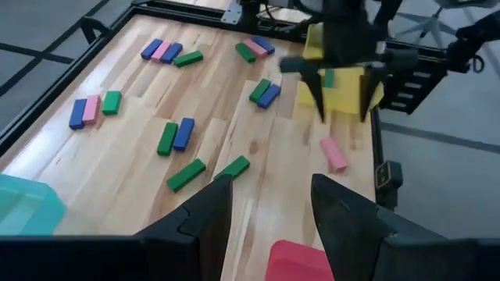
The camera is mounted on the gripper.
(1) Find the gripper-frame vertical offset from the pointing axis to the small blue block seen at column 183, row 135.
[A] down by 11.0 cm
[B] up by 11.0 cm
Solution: [A] down by 11.0 cm
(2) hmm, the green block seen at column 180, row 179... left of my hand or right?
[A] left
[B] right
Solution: [A] left
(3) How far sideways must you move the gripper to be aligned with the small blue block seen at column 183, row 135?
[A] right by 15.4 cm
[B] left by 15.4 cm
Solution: [B] left by 15.4 cm
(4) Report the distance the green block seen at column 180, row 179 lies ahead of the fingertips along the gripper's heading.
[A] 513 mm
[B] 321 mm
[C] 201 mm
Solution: [B] 321 mm
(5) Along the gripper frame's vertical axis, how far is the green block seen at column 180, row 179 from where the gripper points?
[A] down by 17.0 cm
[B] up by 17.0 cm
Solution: [A] down by 17.0 cm
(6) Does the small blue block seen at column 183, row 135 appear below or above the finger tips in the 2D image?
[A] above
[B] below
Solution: [A] above
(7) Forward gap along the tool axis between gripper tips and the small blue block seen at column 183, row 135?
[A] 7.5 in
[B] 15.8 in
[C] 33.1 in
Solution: [B] 15.8 in
